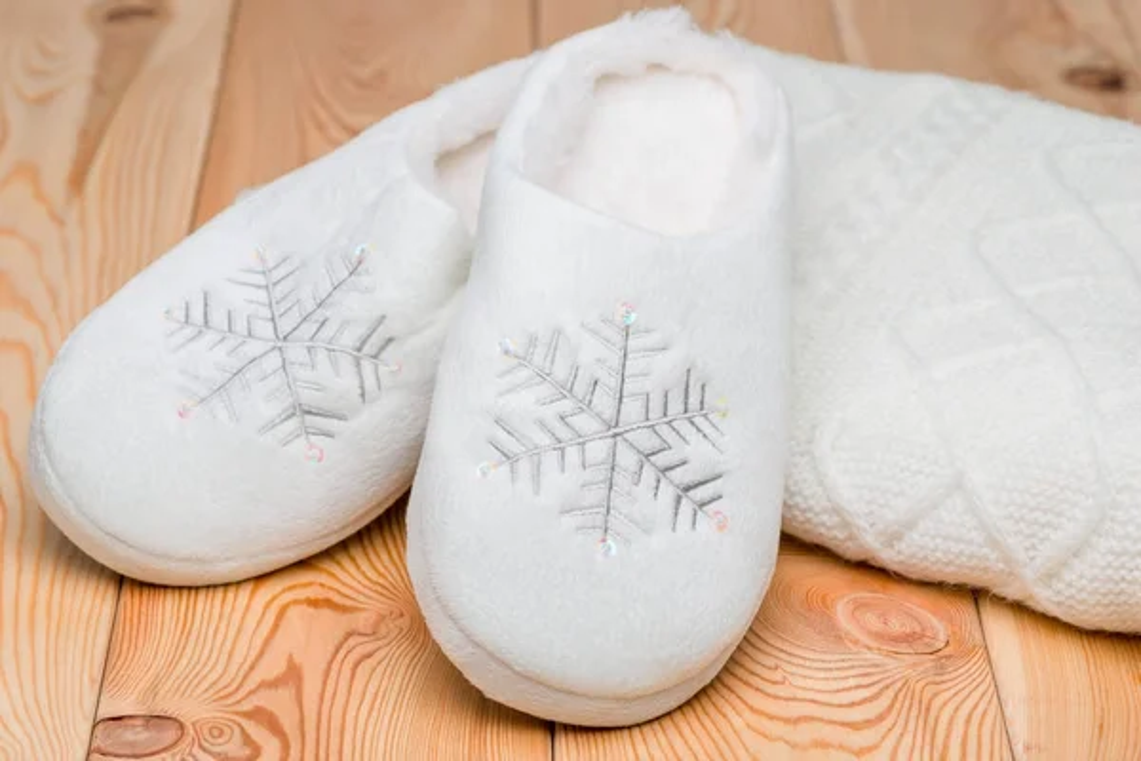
What's the z-distance of the white slipper at (615, 383) from the camera?
[A] 38.8 centimetres
[B] 81.8 centimetres
B
is the spot at pixel (698, 609) further away than 50 centimetres from cam
[A] No
[B] Yes
B
How far are the white slipper at (615, 383) and the spot at pixel (698, 609) from each other?
[A] 7.1 centimetres
[B] 3.9 centimetres
A
Camera distance of the spot at pixel (90, 636)?
[A] 85.7 centimetres
[B] 181.9 centimetres
[C] 386.1 centimetres
A
Depth reading at the spot at pixel (238, 360)?
[A] 138.6 centimetres
[B] 86.1 centimetres
B
Compute the depth of the spot at pixel (77, 647) in camera coordinates.
[A] 85.2 centimetres
[B] 56.0 centimetres
A
Using depth, how far is the spot at pixel (90, 636) from the spot at pixel (77, 647)?
0.7 centimetres
